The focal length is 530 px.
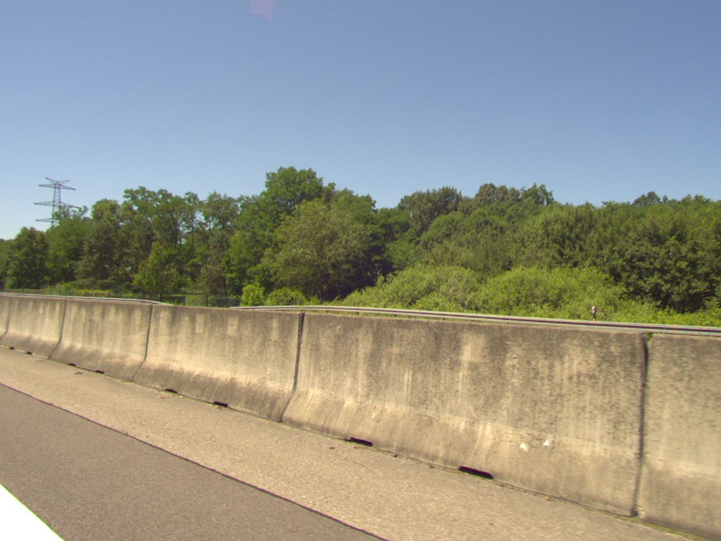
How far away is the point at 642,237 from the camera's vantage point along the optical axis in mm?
37438

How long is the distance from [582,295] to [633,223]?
711cm

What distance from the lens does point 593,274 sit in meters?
35.2

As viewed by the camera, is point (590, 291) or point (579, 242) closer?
point (590, 291)

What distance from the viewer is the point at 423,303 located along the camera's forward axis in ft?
98.9

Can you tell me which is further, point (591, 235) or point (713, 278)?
point (591, 235)

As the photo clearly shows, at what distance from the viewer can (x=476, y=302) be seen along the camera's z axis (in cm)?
3188

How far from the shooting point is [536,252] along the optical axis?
4445 cm

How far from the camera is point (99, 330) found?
938 centimetres

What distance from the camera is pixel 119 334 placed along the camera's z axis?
29.1ft

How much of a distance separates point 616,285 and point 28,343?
1420 inches

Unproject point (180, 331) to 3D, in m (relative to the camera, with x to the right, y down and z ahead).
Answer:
(-2.53, 0.83, 7.59)

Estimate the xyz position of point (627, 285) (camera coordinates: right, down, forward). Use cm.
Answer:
(1846, 99, 3628)

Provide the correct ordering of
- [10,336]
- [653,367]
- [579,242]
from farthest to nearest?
[579,242] → [10,336] → [653,367]

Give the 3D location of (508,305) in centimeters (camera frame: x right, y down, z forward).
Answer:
(916, 210, 3265)

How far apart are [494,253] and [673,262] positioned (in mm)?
17177

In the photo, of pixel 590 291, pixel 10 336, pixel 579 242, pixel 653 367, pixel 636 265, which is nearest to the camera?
pixel 653 367

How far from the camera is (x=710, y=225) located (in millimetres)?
34988

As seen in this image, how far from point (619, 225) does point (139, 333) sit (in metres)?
38.1

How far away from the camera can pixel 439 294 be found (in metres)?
33.5

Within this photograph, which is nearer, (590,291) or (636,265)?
(590,291)

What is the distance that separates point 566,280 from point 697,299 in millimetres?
10717

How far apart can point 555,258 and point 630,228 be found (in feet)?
18.6
